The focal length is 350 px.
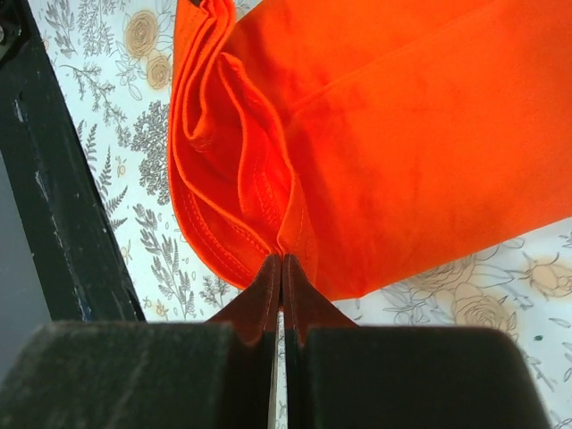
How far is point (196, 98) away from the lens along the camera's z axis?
16.6 centimetres

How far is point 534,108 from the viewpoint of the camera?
6.62 inches

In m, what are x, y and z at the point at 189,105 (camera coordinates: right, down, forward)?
(-0.045, -0.052, 0.163)

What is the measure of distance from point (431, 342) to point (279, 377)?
0.05m

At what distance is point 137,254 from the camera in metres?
0.30

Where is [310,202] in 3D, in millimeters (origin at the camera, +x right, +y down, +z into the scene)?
(15, -10, 217)

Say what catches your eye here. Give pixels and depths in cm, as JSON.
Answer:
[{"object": "shirt", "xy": [420, 134], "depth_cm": 19.3}]

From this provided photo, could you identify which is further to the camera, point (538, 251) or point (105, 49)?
point (105, 49)

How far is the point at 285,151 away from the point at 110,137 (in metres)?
0.21

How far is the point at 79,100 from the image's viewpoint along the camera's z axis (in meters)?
0.33

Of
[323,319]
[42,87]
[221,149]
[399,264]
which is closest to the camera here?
[323,319]

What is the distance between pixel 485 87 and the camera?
177 millimetres

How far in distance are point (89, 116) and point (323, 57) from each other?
0.773ft

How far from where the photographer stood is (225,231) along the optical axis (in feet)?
0.54

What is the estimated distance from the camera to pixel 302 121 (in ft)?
0.73

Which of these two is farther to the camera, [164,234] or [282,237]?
[164,234]

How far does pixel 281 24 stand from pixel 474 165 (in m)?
0.15

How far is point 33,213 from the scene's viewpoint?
0.37m
